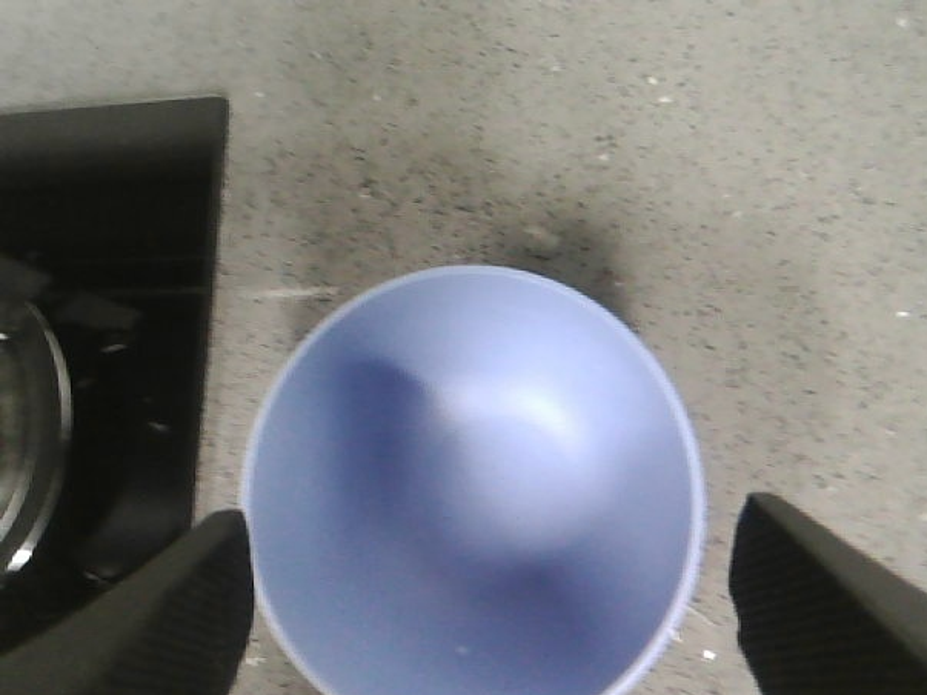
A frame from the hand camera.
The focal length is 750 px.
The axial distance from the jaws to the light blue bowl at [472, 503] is 6 inches.
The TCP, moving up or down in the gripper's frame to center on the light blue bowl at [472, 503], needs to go 4 inches down.
